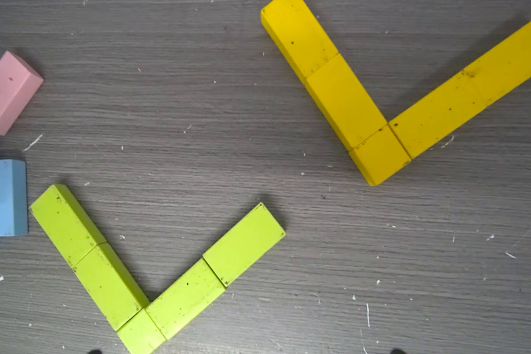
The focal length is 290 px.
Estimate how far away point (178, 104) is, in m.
0.239
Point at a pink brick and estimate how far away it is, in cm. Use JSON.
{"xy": [3, 96], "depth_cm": 24.0}
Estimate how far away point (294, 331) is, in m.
0.225
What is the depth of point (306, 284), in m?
0.225
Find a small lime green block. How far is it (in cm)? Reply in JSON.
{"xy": [139, 333], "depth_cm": 22.4}
